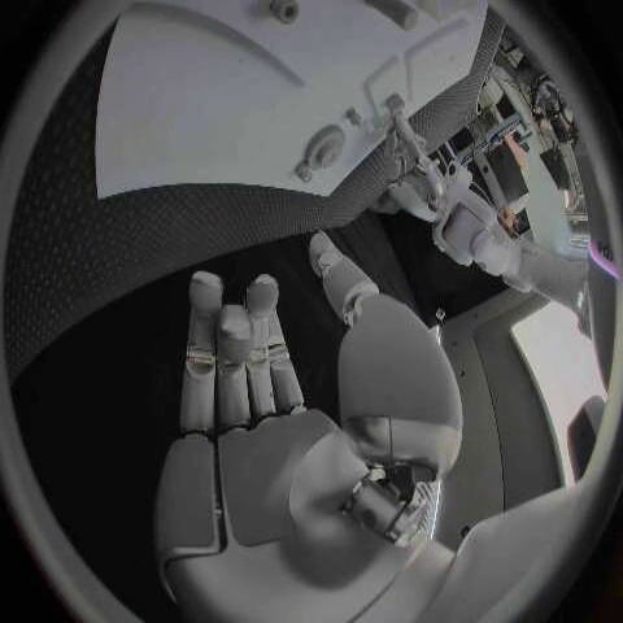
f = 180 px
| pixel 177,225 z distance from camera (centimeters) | 15.9 |
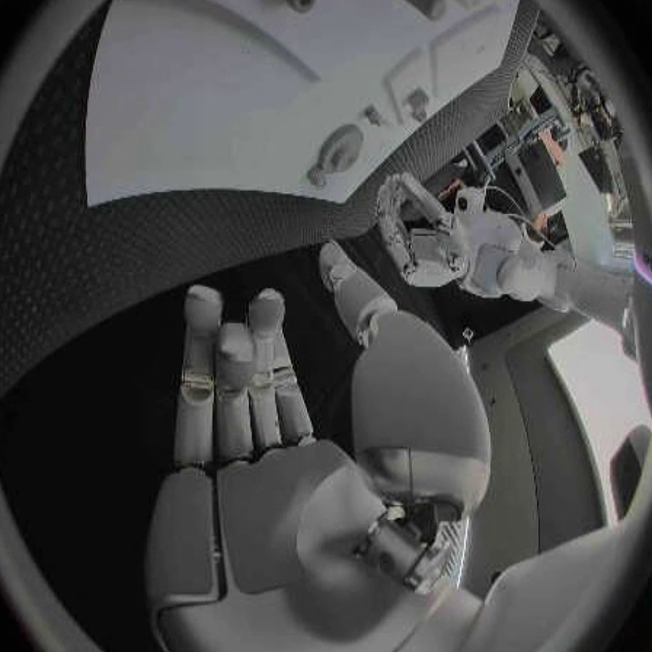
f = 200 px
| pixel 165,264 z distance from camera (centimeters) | 17.2 |
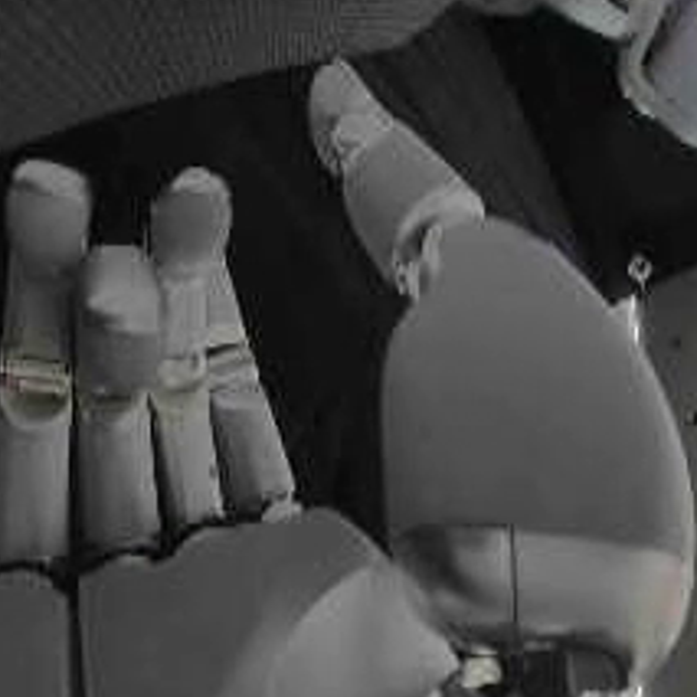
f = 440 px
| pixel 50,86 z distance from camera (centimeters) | 19.4 |
